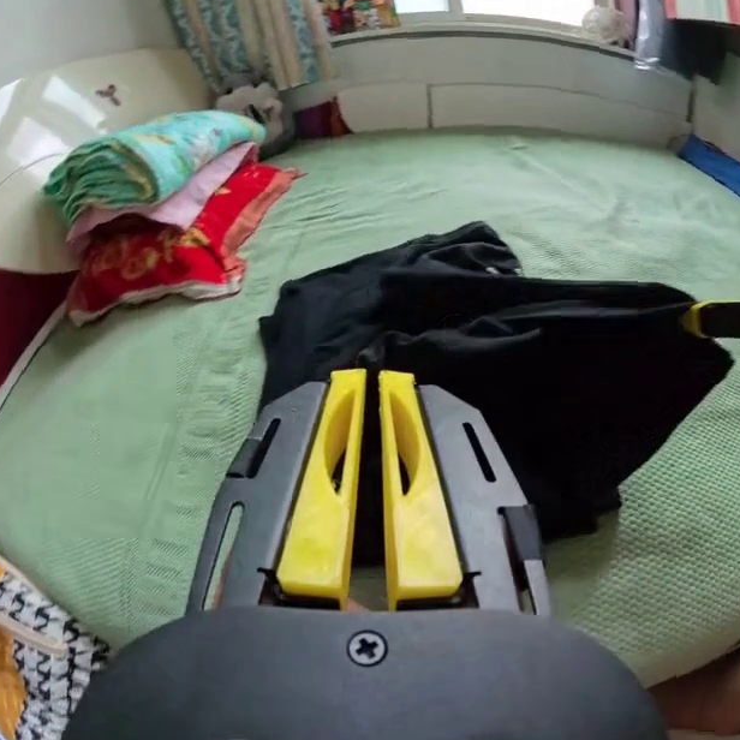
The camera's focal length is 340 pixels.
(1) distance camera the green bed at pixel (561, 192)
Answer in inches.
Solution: 27 in
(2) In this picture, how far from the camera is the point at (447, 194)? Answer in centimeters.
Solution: 72 cm
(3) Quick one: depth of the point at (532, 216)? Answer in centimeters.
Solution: 59 cm
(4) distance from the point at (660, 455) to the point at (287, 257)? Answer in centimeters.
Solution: 64 cm
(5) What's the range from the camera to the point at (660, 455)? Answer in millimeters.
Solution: 266 mm
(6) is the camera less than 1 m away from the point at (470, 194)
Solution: yes
